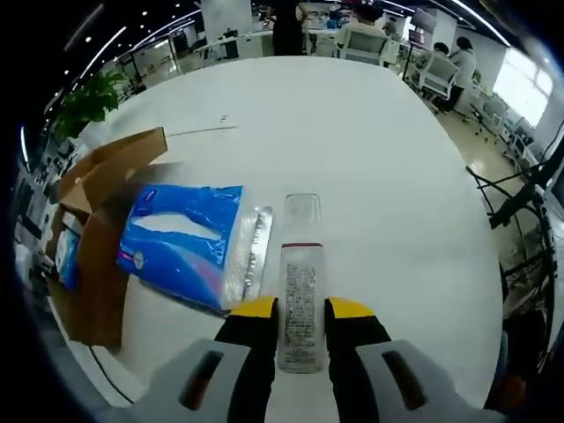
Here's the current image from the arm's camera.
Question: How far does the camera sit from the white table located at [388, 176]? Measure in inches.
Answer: About 8.9 in from the camera.

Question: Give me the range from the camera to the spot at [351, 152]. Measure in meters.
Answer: The spot at [351, 152] sits about 0.246 m away.

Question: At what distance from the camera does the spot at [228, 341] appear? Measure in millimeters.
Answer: About 62 mm from the camera.

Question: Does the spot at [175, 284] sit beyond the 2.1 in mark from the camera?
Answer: yes

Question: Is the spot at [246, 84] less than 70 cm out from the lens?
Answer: yes

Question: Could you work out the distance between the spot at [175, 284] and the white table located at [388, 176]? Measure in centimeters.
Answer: roughly 26.3 cm

